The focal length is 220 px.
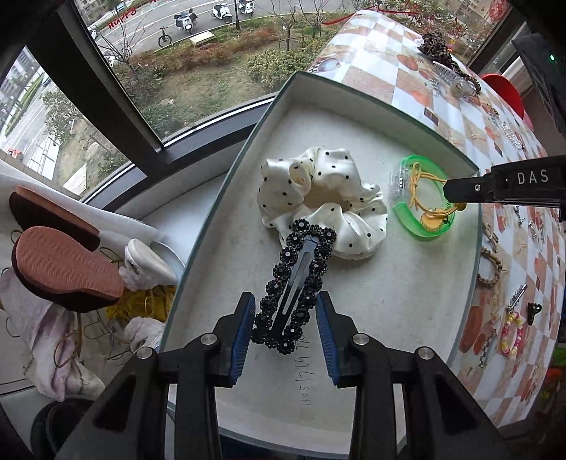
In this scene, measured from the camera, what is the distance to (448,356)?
0.125m

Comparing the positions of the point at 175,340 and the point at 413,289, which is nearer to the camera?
the point at 175,340

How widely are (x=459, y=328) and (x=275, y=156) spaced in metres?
0.214

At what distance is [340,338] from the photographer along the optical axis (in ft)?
0.250

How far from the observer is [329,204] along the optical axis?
5.81 inches

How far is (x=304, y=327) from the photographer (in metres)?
0.150

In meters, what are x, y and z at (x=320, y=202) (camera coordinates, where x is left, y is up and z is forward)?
(-0.024, 0.027, 0.149)

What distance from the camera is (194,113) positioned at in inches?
48.88

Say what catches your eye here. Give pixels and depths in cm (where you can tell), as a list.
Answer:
- black snap clip [294,287]: 12.3 cm
- window [116,88]
- box [247,170]: 15.8 cm

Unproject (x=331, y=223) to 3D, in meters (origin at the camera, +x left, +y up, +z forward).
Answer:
(-0.031, 0.012, 0.141)

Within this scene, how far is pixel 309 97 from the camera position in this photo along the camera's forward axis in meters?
0.177

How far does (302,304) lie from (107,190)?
78.6 cm

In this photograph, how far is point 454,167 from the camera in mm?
172

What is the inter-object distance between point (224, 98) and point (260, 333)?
1.642m

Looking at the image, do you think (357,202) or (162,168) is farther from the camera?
(162,168)

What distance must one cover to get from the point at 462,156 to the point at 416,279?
138mm

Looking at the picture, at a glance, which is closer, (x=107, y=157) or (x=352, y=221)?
(x=352, y=221)

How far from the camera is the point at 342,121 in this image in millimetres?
185
